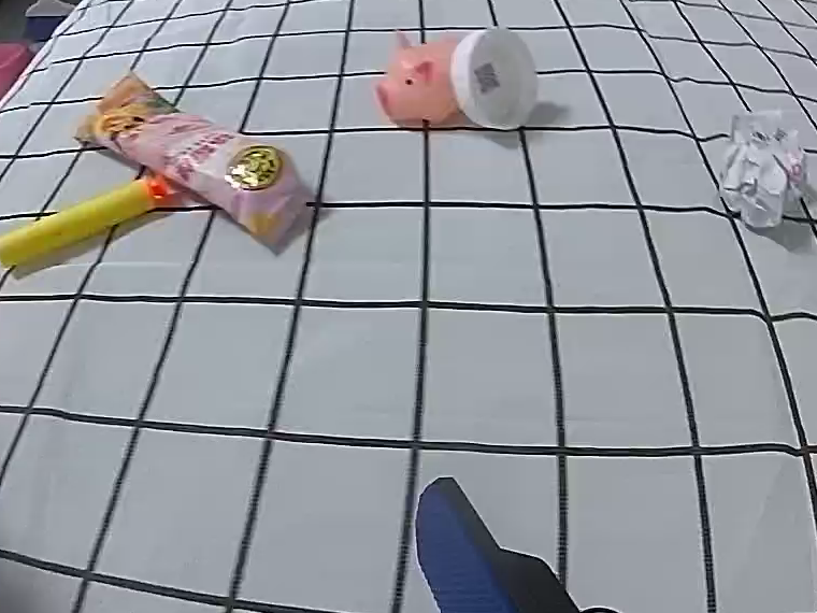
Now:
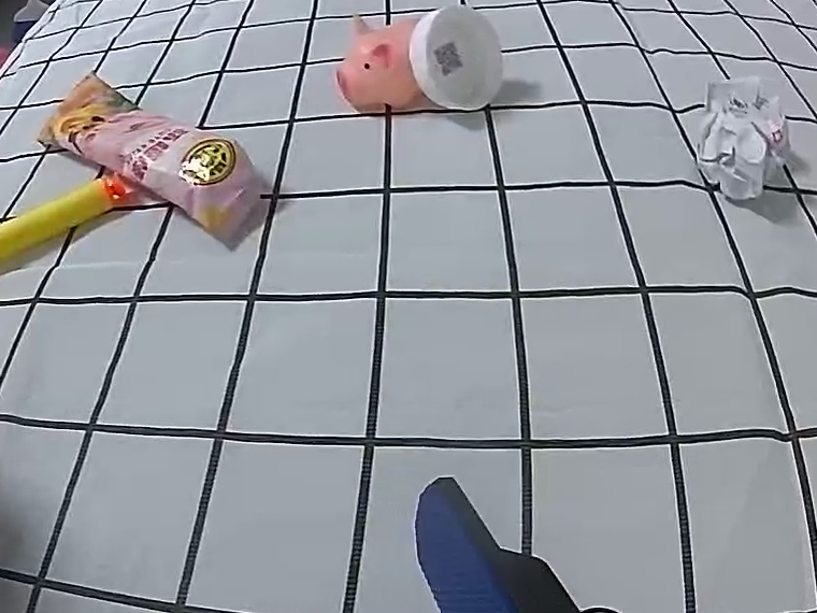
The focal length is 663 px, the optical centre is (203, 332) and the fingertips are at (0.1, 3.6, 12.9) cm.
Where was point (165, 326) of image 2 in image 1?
[211, 326]
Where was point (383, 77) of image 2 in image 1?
[424, 94]
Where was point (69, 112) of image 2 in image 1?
[109, 110]
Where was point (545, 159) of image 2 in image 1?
[577, 181]
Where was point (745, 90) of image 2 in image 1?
[767, 123]
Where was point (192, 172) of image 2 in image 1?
[240, 177]
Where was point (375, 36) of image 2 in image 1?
[417, 53]
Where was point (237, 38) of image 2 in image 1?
[273, 45]
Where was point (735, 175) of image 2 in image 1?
[756, 204]
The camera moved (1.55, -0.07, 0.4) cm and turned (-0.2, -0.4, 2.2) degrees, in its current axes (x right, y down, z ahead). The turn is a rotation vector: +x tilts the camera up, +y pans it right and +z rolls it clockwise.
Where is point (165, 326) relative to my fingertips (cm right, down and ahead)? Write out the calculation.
Match in image 1: (211, 326)
Lens distortion: small
Corrected for the turn = (211, 326) rotated by (0.2, 0.4, -2.2) degrees = (215, 323)
Shift in x = 215 - 165 = 50 px
Pixels from centre = 215 - 203 = 12 px
Depth = (focal length × move right - pixels from centre × move ahead) / shift = (663 × 1.55 - 12 × 0.4) / 50 = (1027.65 - 4.8) / 50 = 1022.85 / 50 = 20.5 cm
Right of the camera = (x - centre x) × depth / focal length = (165 - 203) × 20.5 / 663 = -1.2 cm
Down from the camera = (y - centre y) × depth / focal length = (326 - 332) × 20.5 / 663 = -0.2 cm
Offset = (right, down, depth) - fingertips = (-1.2, -0.2, 20.5) - (0.1, 3.6, 12.9) = (-1.3, -3.8, 7.6) cm
If I closed now, would that point be between the fingertips? no
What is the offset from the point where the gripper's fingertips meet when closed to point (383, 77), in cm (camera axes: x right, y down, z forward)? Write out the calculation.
Match in image 1: (424, 94)
Lens distortion: too large to triangulate
Depth ≈ 22.5 cm
Right of the camera ≈ 6.6 cm
Down from the camera ≈ -9.4 cm
Offset = (right, down, depth) - fingertips = (6.6, -9.4, 22.5) - (0.1, 3.6, 12.9) = (6.5, -13.0, 9.6) cm
If I closed now, would that point be between the fingertips? no
